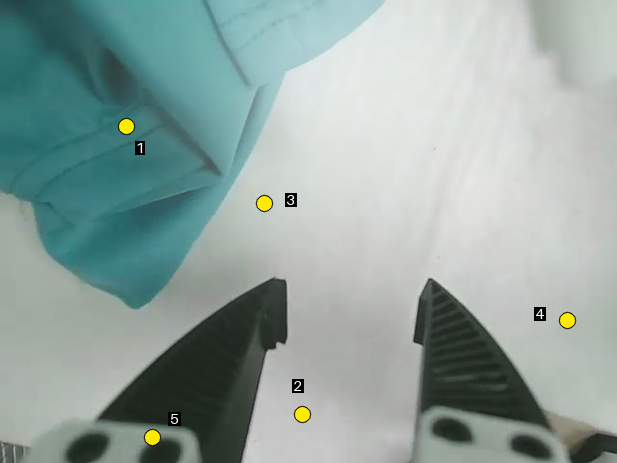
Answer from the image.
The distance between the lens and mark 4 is 19.8 cm.
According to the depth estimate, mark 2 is 22.4 cm from the camera.
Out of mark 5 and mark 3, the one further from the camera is mark 3.
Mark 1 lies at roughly 13.1 cm from the camera.
